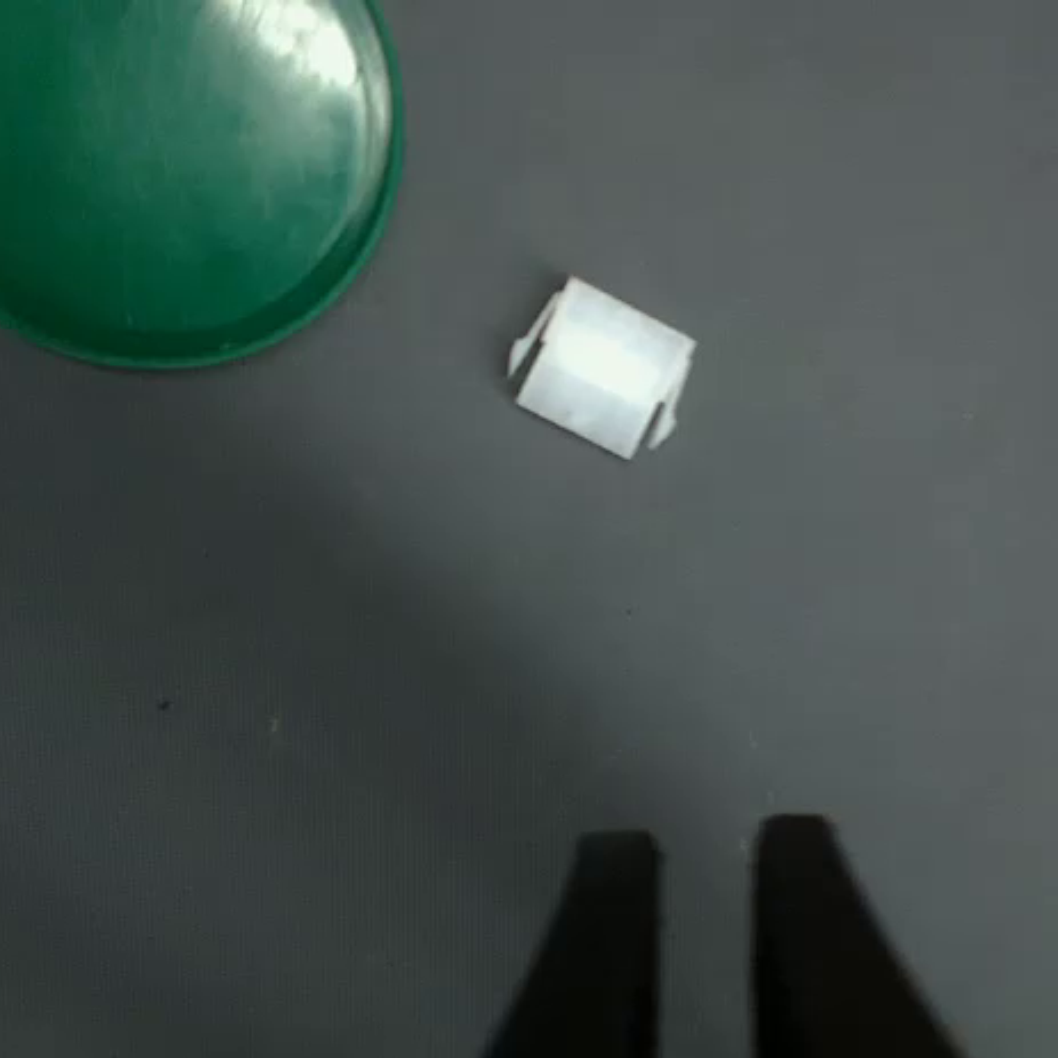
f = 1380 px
Input: If the picture were mirrored top-to-bottom, would the white terminal at 611,366 then sit nearer the top edge than the green lid at 154,181?
Output: yes
Input: If columns are counted from the image's right edge, is the green lid at 154,181's column number minus the white terminal at 611,366's positive or negative?
Output: positive
Input: Turned a quarter turn clockwise, would the green lid at 154,181 sit above the white terminal at 611,366 in the picture?
Output: yes
